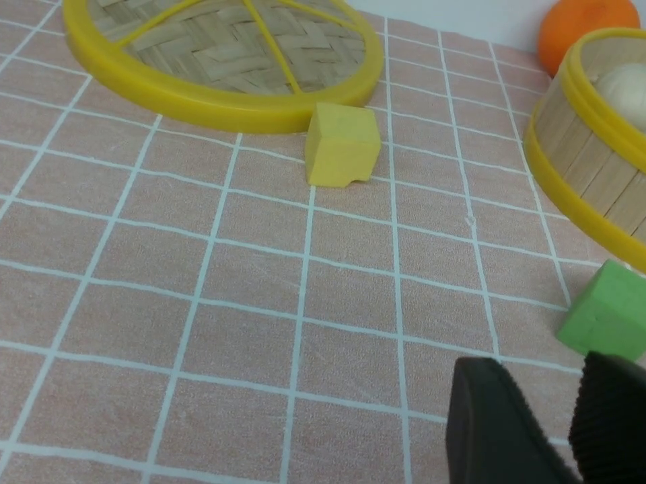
### How far off is the surface at <41, 27> from whoever took this picture?
about 15.9 inches

### How far off is the surface at <127, 376> from whoever took this picture?
about 9.5 inches

### How far off is the surface at <4, 204> from whoever took this picture?
about 11.4 inches

